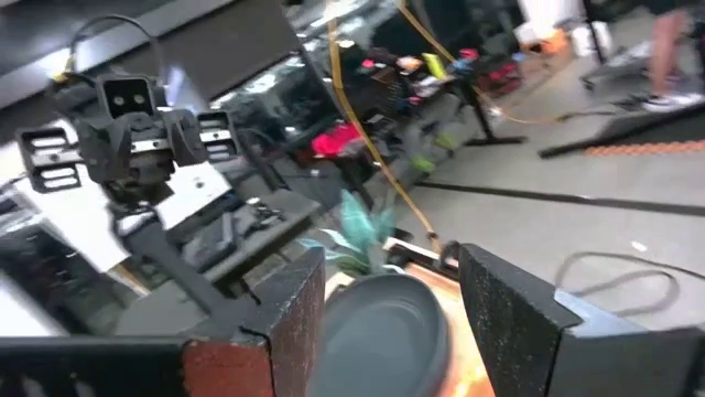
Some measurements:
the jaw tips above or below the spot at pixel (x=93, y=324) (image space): Above
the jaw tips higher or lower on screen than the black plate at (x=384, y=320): Higher
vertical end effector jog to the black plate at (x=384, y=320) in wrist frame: Down 22 cm
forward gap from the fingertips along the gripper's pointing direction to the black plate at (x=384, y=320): 23 cm
